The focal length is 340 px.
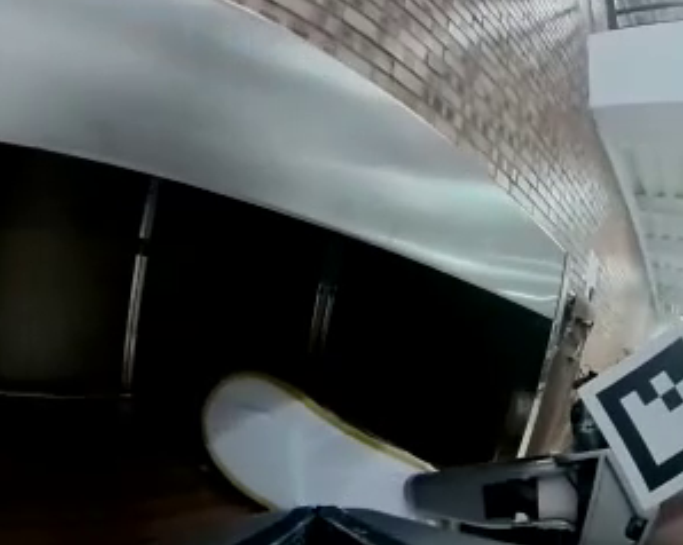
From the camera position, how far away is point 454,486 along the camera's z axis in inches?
6.69

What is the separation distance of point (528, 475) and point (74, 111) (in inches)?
9.74

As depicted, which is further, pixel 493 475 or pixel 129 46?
pixel 493 475

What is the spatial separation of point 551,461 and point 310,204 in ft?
0.566

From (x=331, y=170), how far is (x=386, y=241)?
4.7 centimetres

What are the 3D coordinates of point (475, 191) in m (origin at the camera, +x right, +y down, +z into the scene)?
(0.090, -0.057, 0.233)

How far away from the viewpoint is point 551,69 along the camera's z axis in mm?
1608

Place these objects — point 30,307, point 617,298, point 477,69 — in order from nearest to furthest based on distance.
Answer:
point 30,307 → point 477,69 → point 617,298

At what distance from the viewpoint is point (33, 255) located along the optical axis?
1.243ft

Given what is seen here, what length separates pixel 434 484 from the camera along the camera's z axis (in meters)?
0.178

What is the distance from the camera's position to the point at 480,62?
3.830 feet

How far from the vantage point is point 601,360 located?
2902 mm

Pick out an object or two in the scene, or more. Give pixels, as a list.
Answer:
- slipper [285,452]

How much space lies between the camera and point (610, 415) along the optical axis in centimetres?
12.6

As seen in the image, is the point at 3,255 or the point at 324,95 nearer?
the point at 324,95

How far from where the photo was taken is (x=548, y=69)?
62.51 inches

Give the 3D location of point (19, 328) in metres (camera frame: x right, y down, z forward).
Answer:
(-0.447, 0.057, 0.365)

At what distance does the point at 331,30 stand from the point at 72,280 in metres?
0.763
